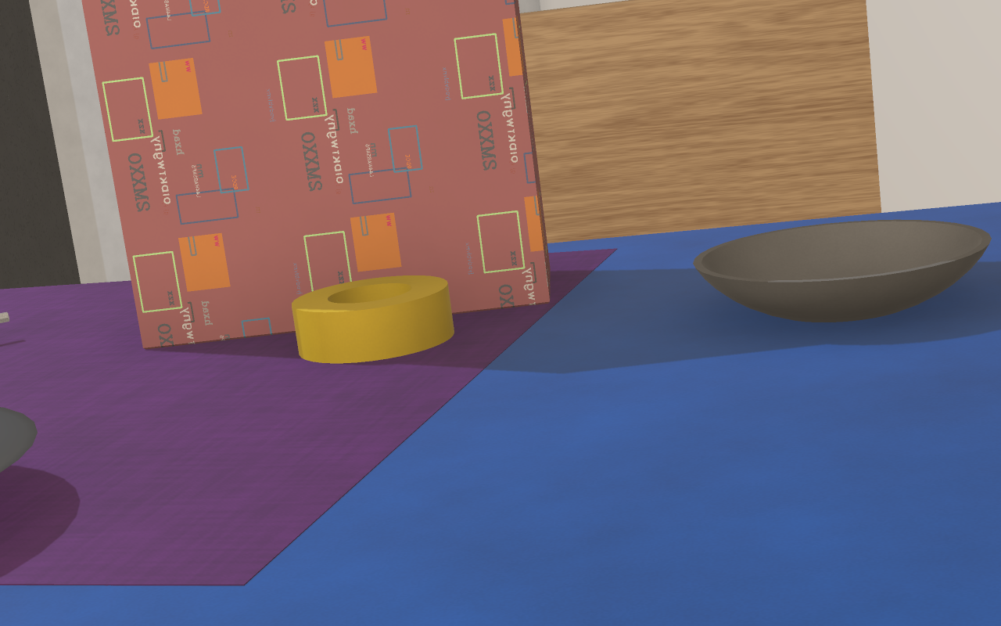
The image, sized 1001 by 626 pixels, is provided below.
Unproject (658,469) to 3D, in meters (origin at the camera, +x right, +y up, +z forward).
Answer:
(0.041, -0.041, 0.417)

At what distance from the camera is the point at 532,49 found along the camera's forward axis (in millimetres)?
2181

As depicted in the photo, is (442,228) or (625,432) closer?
(625,432)

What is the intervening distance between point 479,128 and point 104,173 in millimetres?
3707

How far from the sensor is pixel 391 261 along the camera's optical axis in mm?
630

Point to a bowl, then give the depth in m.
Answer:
[843, 260], 0.603 m

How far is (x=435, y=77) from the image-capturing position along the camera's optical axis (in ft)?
2.014

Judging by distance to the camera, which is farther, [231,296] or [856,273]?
[231,296]

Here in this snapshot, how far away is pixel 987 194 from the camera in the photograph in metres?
4.146

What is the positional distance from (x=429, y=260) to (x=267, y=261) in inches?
2.52

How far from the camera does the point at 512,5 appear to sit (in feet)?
1.991

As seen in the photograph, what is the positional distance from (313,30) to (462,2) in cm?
5.8

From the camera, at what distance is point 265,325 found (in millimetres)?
638

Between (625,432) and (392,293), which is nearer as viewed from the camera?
(625,432)

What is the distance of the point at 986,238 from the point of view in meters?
0.551

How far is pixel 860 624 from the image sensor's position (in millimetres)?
311

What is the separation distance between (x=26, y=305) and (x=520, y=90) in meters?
0.299

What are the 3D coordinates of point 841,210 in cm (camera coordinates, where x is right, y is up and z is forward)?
(46.0, 13.9, 216.0)
